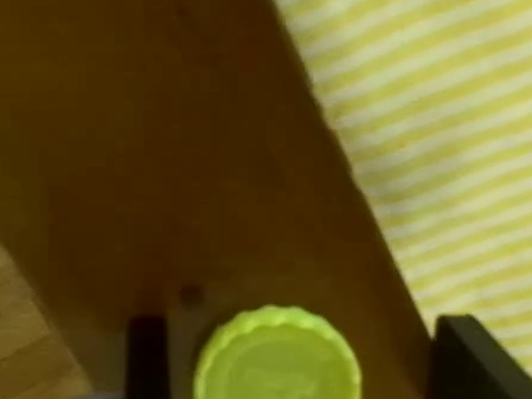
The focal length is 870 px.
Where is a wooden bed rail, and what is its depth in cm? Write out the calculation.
Location: (121, 98)
Opposite edges: (12, 261), (304, 75)
Apparent span = √((304 − 12)² + (261 − 75)²) = 346 px
Real span ≈ 6.3 cm
Depth = focal length × real span ÷ apparent span = 870 × 6.3 ÷ 346 = 15.8 cm
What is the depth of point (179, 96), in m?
0.152
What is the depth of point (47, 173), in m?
0.156
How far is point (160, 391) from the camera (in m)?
0.135
